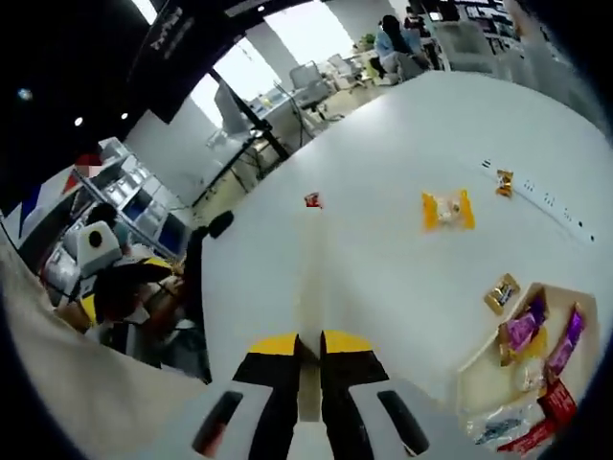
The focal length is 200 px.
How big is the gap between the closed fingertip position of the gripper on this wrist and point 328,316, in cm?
12.0

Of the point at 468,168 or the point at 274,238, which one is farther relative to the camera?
the point at 274,238

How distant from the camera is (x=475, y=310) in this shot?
5.75 inches

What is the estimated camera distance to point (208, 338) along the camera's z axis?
0.33 m

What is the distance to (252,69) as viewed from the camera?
299.5 cm

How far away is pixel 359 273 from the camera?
0.828 feet

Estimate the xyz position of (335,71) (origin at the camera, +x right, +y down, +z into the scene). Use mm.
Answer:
(531, -3491, 3201)

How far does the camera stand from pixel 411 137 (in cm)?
35.3

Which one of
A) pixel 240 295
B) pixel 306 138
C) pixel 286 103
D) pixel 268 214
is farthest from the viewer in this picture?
pixel 306 138

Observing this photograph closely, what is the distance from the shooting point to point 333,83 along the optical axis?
139.59 inches

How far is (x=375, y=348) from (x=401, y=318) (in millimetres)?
42

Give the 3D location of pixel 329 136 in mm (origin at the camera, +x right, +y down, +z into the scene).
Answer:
(57, -296, 545)

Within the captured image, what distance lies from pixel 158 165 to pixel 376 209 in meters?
4.62

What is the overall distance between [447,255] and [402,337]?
0.11 metres

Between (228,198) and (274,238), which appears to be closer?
(274,238)

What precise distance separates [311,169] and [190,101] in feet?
13.82

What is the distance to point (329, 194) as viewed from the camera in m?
0.38

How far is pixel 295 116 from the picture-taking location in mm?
2118

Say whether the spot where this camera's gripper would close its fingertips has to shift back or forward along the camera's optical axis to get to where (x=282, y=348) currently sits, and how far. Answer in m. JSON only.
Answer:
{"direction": "back", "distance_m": 0.045}

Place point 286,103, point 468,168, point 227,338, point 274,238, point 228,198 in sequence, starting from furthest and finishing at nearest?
point 228,198 > point 286,103 > point 274,238 > point 227,338 > point 468,168

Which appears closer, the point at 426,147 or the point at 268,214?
the point at 426,147

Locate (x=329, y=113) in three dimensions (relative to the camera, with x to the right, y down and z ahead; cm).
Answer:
(32.8, -208.0, 295.9)

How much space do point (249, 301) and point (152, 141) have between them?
4581 millimetres

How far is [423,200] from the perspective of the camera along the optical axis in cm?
23.4

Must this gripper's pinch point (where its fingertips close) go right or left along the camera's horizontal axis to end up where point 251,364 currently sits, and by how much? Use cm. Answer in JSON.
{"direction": "left", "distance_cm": 3.5}

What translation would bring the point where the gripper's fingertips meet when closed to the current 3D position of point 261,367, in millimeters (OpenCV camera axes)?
(-30, -4, -62)

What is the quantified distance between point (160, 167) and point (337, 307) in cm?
465.1
